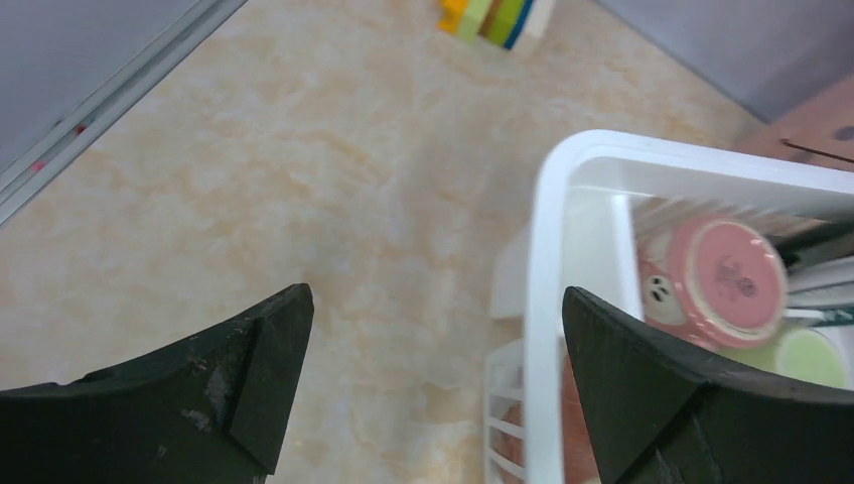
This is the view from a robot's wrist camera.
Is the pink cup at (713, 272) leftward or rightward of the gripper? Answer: right
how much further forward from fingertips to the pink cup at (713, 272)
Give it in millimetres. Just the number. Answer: 76
